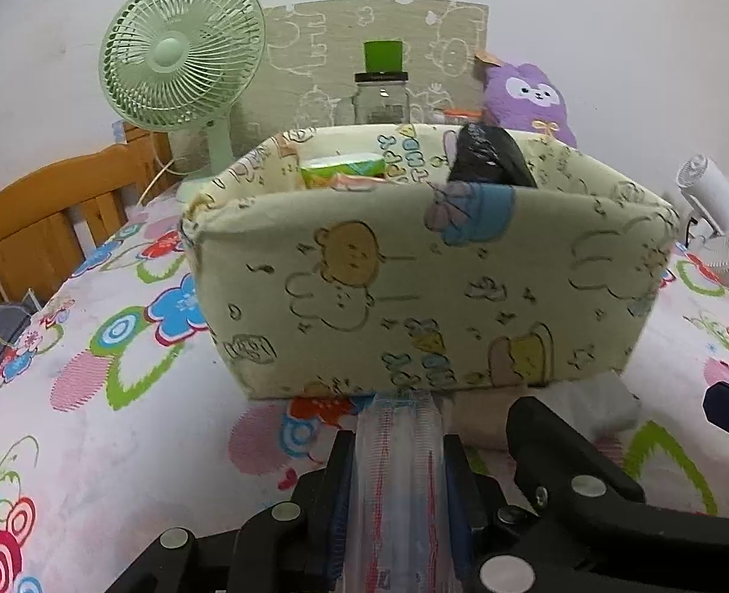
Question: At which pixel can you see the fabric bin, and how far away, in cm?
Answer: [427, 282], 13cm

